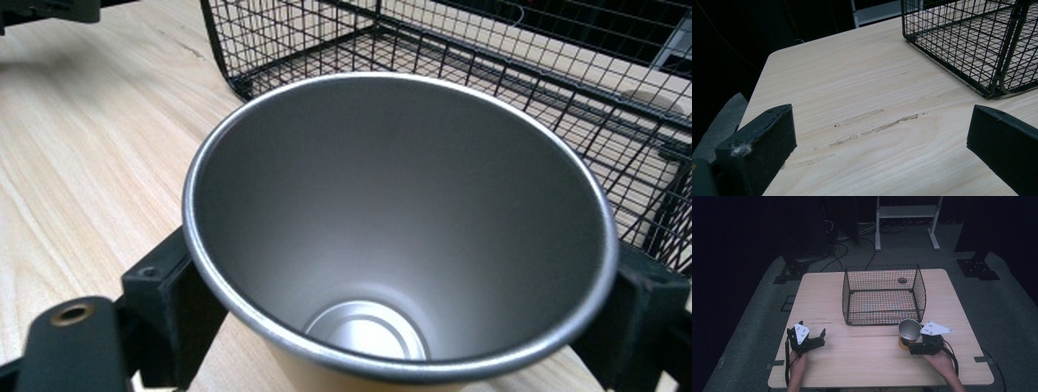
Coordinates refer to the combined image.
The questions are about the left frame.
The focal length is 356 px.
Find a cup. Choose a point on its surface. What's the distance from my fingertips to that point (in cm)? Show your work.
Where the fingertips would meet: pixel (373, 216), depth ≈ 11.2 cm
Cup: pixel (398, 221), depth ≈ 11.8 cm
Forward = object depth − fingertip depth = 11.8 − 11.2 = 0.6 cm
Right of the fingertips ≈ 0.9 cm
Down from the fingertips ≈ 0.2 cm
Distance = √(forward² + right² + down²) = √(0.6² + 0.9² + 0.2²) = 1.1 cm
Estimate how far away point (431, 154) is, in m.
0.100
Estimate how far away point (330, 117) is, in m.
0.095
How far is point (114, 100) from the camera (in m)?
0.296
